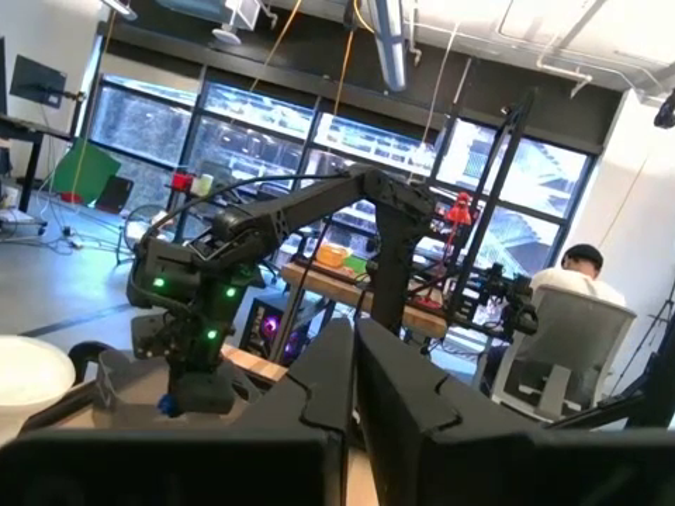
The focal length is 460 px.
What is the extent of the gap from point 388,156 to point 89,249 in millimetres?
3020

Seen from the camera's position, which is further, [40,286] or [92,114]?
[92,114]

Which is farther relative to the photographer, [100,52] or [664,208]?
[100,52]

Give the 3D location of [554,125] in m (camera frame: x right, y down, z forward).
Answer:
(2.059, -1.210, 4.435)

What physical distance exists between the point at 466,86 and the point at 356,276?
10.144ft

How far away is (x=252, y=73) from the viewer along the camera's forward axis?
4.787m

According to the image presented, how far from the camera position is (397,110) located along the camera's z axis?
4.621m

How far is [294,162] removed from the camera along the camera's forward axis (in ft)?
15.660

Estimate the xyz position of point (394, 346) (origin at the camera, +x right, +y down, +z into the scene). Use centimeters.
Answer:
(1.1, 1.8, 8.8)

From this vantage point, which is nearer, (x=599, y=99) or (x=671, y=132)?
(x=671, y=132)

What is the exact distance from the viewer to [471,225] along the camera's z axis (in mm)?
2113

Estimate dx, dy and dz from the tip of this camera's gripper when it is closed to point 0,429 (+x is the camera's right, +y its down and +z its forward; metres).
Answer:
(-0.254, 0.111, 0.209)

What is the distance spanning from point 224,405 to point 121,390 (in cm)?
20.7

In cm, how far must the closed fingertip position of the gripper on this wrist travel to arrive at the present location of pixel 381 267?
57.4

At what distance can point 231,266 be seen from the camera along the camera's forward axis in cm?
50.9

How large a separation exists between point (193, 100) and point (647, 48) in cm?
417.5

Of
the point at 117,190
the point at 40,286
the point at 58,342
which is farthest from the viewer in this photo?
the point at 117,190

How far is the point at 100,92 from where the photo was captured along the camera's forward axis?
4.997 metres

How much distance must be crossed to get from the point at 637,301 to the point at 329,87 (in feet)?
11.426

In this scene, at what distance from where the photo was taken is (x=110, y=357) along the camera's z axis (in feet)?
1.922

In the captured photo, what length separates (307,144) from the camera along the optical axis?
4.747 metres

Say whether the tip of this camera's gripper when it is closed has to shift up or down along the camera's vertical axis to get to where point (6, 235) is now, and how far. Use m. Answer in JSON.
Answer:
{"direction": "up", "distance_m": 0.168}

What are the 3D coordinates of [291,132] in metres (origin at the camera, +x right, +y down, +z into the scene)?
(-0.485, -1.259, 4.763)

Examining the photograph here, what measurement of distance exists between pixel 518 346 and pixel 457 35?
11.228 ft

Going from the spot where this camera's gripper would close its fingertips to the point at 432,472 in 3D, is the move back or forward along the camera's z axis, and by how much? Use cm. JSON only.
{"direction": "back", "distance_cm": 5.1}

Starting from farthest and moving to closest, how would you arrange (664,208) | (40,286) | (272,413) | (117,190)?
1. (117,190)
2. (664,208)
3. (40,286)
4. (272,413)

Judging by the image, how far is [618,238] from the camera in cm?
409.4
